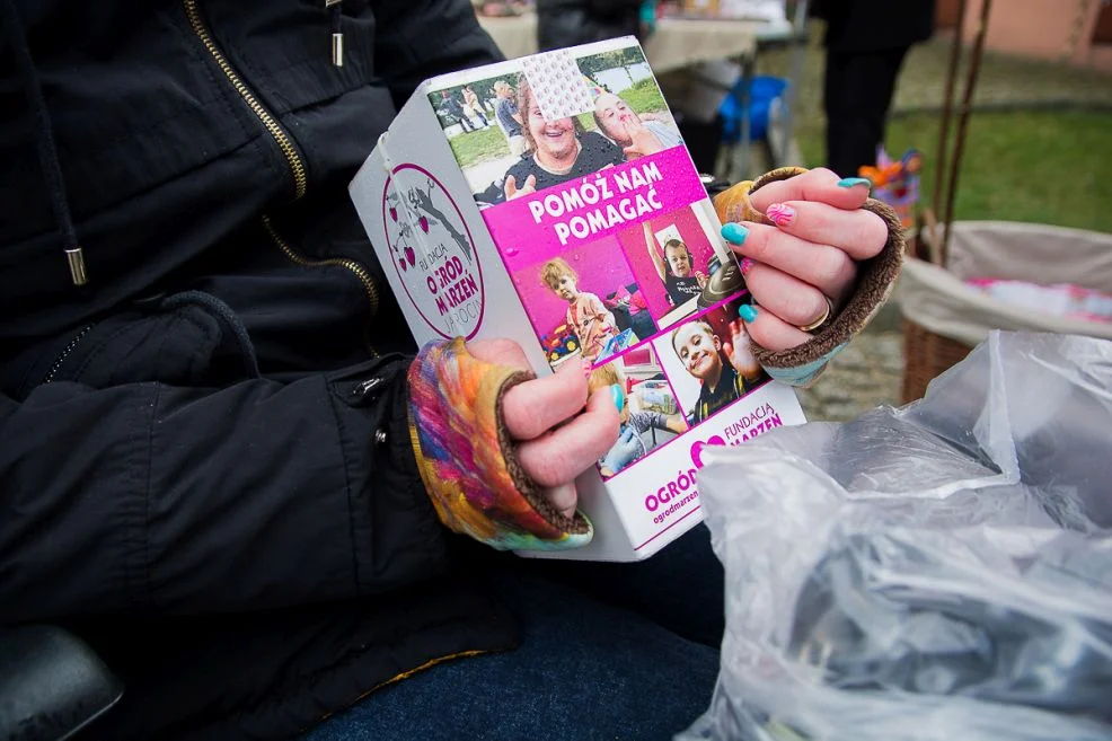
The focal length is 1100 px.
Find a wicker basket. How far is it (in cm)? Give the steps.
Location: (926, 359)
Edge pixels: (902, 402), (940, 335)
Span in pixels = √((940 - 902)² + (402 - 335)²) = 77 px
Actual span ≈ 11.8 cm
Distance = focal length × actual span / span in pixels = 1100 × 11.8 / 77 = 168.6 cm
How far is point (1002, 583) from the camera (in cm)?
62.6
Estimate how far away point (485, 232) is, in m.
0.774
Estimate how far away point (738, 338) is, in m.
0.861
